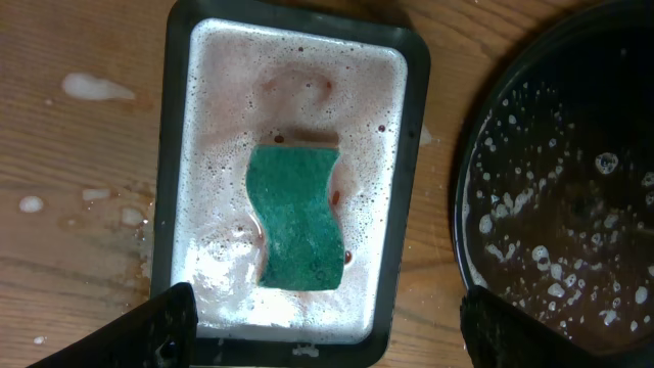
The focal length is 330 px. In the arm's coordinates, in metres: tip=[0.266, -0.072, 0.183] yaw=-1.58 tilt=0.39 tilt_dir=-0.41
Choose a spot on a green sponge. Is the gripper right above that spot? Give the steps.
Green sponge: at (289, 170)
Going straight down, the gripper lands at: (295, 207)
Error right in the image ≈ -0.004 m
Error up in the image ≈ 0.028 m
Image right, in the arm's axes = (cos(yaw), sin(yaw)) = (cos(-1.58), sin(-1.58)) = (-0.009, -1.000)
Image up, in the arm's axes = (-sin(yaw), cos(yaw)) = (1.000, -0.009)
Move = error right × image right + error up × image up = -0.004 × (-0.009, -1.000) + 0.028 × (1.000, -0.009) = (0.028, 0.004) m
Goal = tip + move = (0.266, -0.072) + (0.028, 0.004) = (0.294, -0.068) m
Length of the move = √(0.028² + 0.004²) = 0.028 m
Lined up (within 0.02 m)? 0.028 ≥ 0.02, so no
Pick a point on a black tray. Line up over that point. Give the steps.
Black tray: at (237, 352)
Going straight down, the gripper lands at: (295, 207)
Error right in the image ≈ -0.046 m
Error up in the image ≈ -0.121 m
Image right, in the arm's axes = (cos(yaw), sin(yaw)) = (cos(-1.58), sin(-1.58)) = (-0.009, -1.000)
Image up, in the arm's axes = (-sin(yaw), cos(yaw)) = (1.000, -0.009)
Move = error right × image right + error up × image up = -0.046 × (-0.009, -1.000) + (-0.121) × (1.000, -0.009) = (-0.121, 0.047) m
Goal = tip + move = (0.266, -0.072) + (-0.121, 0.047) = (0.145, -0.025) m
Length of the move = √((-0.121)² + 0.047²) = 0.130 m
Already lined up (within 0.02 m)? 0.130 ≥ 0.02, so no
